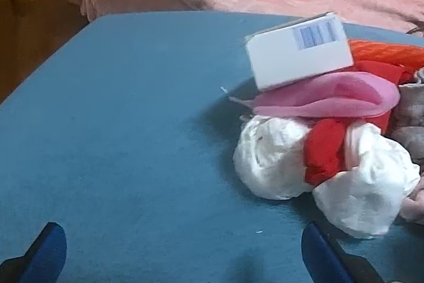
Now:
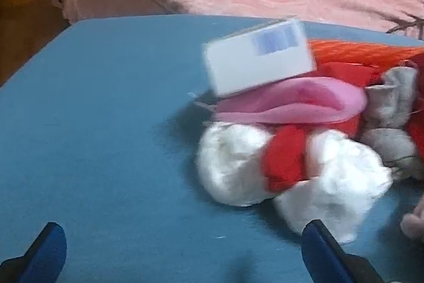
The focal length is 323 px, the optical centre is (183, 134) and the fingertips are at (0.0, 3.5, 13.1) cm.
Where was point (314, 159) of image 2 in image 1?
[353, 151]
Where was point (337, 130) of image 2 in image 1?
[373, 124]
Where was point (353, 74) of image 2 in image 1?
[385, 72]
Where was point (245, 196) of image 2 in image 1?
[284, 189]
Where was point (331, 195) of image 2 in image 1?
[371, 185]
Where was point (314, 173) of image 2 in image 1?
[353, 164]
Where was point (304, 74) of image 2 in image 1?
[341, 69]
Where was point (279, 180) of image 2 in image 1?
[319, 171]
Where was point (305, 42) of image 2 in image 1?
[344, 37]
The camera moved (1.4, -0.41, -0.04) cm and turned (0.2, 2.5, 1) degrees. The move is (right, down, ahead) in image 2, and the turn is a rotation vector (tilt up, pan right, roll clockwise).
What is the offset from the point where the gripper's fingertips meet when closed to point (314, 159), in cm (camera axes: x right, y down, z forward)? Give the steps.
Same point in image 1: (353, 151)
Lens distortion: too large to triangulate
Depth ≈ 14.5 cm
Right of the camera ≈ 6.3 cm
Down from the camera ≈ 1.2 cm
From the fingertips = (right, down, depth) - fingertips = (6.3, 1.2, 14.5) - (0.0, 3.5, 13.1) = (6.3, -2.3, 1.4) cm
Between the fingers? no
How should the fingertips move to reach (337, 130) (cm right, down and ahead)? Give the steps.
Same point in image 1: (373, 124)
Lens distortion: too large to triangulate
Depth ≈ 15.9 cm
Right of the camera ≈ 8.3 cm
Down from the camera ≈ -0.2 cm
From the fingertips = (right, down, depth) - fingertips = (8.3, -0.2, 15.9) - (0.0, 3.5, 13.1) = (8.3, -3.7, 2.8) cm
Between the fingers? no
